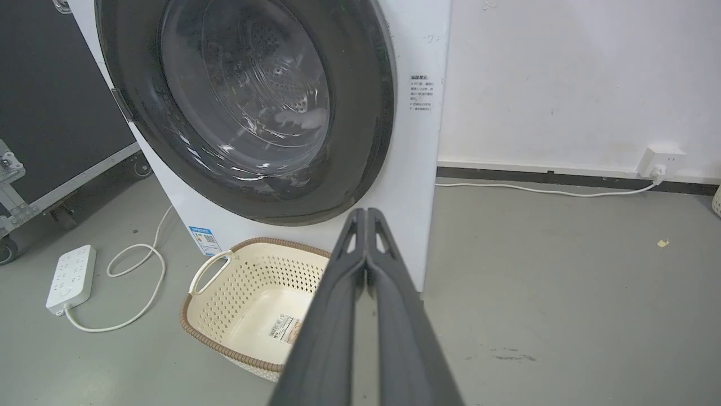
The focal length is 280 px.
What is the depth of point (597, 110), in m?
0.78
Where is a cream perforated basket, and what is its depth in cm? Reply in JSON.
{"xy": [244, 312], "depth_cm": 64.2}
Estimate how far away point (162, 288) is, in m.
0.73
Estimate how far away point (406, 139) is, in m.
0.41
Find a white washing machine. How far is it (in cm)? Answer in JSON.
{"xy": [279, 92], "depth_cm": 46.3}
